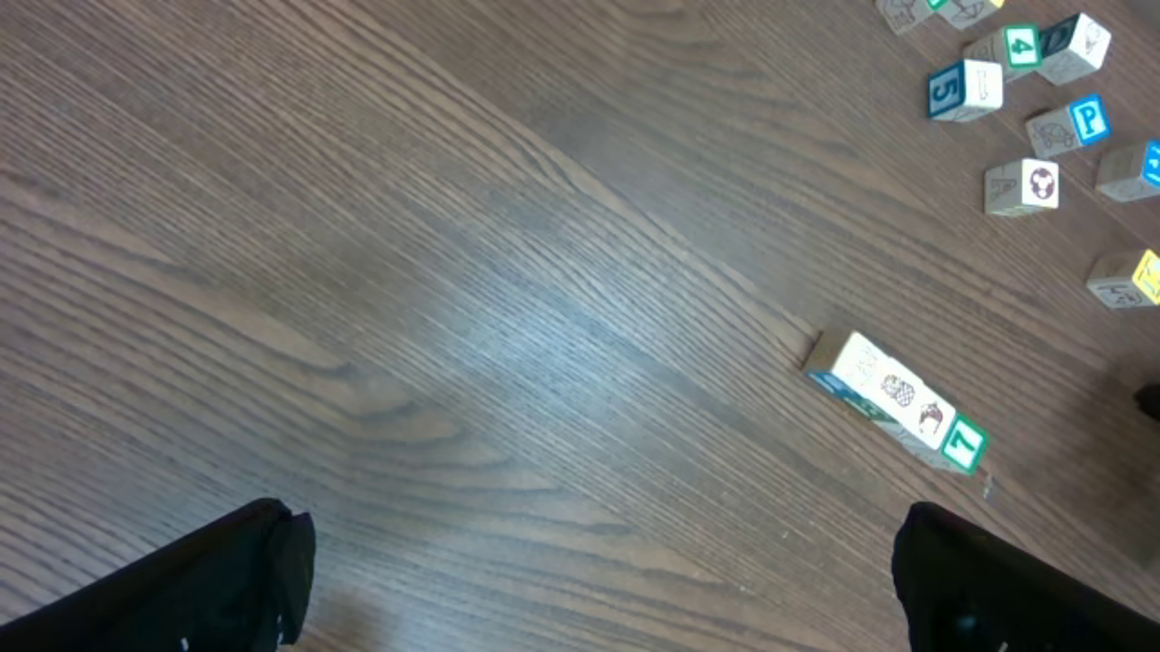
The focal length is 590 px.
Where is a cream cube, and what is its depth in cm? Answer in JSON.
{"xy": [1130, 165], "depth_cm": 42.4}
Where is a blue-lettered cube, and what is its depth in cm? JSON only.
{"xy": [965, 87], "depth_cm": 37.7}
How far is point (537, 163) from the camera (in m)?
0.332
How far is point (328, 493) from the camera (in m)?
0.298
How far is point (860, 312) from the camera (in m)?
0.385
